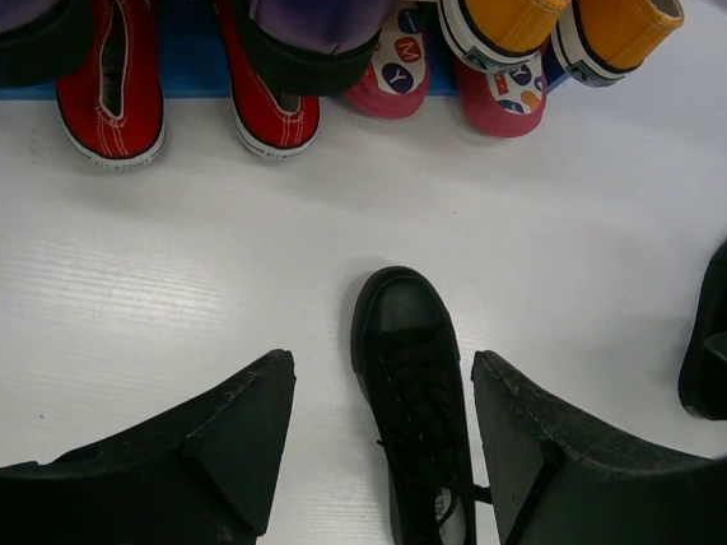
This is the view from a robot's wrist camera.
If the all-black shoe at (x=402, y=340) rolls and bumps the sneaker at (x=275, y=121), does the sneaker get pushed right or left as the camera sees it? Left.
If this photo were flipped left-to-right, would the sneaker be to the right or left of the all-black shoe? Right.
